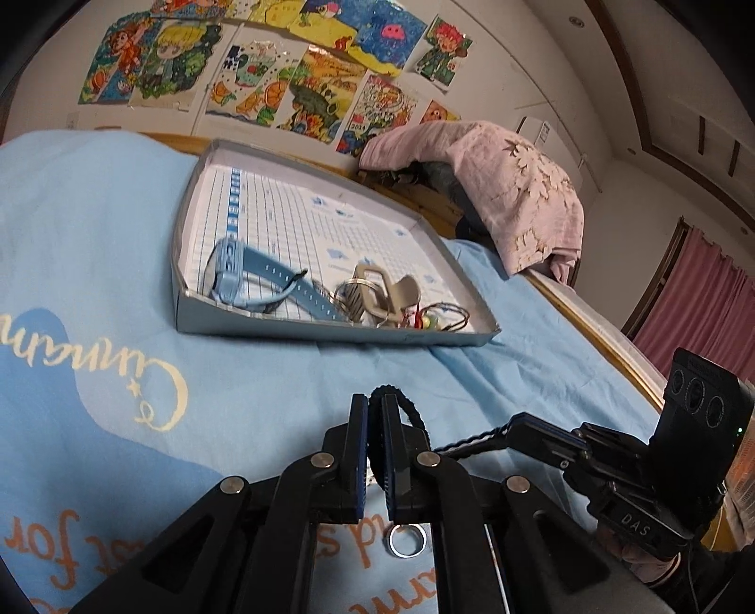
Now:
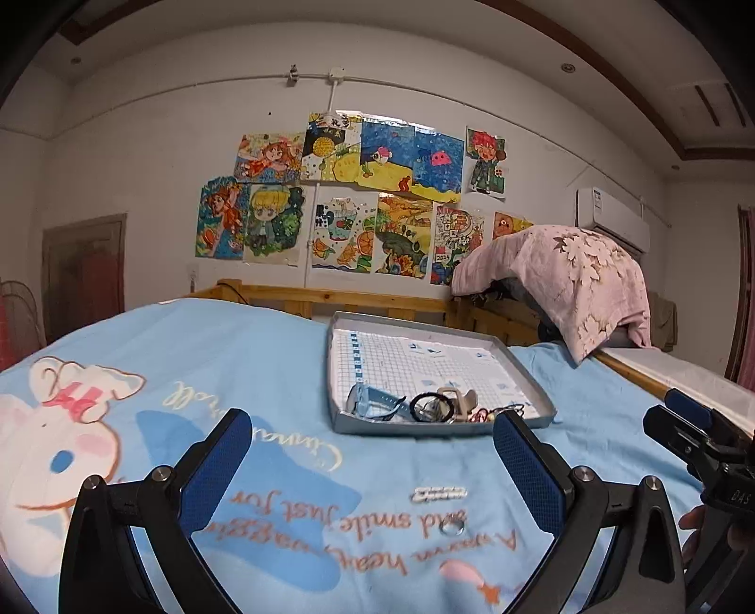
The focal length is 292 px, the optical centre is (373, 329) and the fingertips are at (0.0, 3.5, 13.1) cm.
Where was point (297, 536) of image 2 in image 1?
out of view
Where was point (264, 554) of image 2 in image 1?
out of view
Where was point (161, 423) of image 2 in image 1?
out of view
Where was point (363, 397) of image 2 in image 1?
[233, 265]
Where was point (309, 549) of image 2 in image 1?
out of view
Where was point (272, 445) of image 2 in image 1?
[58, 373]
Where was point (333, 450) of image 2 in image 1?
[173, 377]
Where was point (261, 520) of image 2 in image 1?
out of view
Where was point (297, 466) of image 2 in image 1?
[99, 427]
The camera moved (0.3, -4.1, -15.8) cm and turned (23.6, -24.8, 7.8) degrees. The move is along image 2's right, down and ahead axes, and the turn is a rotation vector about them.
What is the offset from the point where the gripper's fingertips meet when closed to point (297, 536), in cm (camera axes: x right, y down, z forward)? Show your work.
Match in image 1: out of view, so can't triangulate
Depth by eye ~ 16.6 cm
Right of the camera ~ -5.5 cm
Down from the camera ~ 14.9 cm
Offset = (right, down, depth) - fingertips = (-5.5, 14.9, 16.6) - (0.0, 3.5, 13.1) = (-5.5, 11.4, 3.5) cm
Would closing now pinch that exact spot? no
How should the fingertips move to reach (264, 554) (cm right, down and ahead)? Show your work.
Match in image 1: out of view, so can't triangulate
Depth by eye ~ 13.6 cm
Right of the camera ~ -7.0 cm
Down from the camera ~ 14.5 cm
Offset = (right, down, depth) - fingertips = (-7.0, 14.5, 13.6) - (0.0, 3.5, 13.1) = (-7.0, 11.0, 0.5) cm
Would closing now pinch that exact spot? no
